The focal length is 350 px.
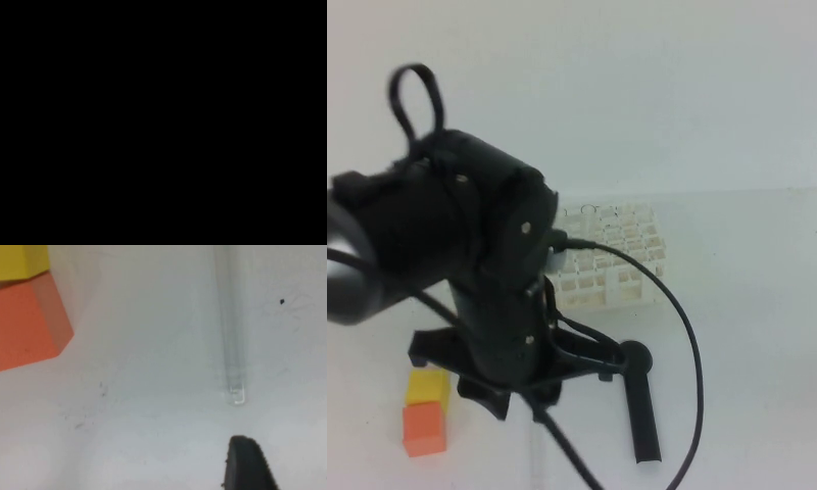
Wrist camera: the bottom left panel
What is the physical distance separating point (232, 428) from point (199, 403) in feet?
0.091

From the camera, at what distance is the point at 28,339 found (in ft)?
0.622

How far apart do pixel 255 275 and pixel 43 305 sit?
0.119 meters

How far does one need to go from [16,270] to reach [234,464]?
0.149 meters

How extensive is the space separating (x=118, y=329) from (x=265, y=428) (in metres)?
0.112

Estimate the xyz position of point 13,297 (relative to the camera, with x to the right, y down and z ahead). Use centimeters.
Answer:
(-7.7, -3.6, 18.4)

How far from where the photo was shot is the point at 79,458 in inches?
9.36

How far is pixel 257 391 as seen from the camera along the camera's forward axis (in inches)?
8.69

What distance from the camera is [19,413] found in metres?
0.233

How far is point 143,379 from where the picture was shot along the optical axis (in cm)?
22.3

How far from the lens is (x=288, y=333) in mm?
211

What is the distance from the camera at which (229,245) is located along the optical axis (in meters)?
0.202

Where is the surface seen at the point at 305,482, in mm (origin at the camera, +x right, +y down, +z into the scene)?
(93, 76, 232)

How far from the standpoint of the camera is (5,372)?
8.97 inches

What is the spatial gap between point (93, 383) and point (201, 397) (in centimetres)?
6.9

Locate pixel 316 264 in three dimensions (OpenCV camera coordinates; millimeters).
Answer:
(86, -58, 202)

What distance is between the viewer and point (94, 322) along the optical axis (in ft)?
0.711

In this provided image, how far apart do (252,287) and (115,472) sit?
14.8 centimetres
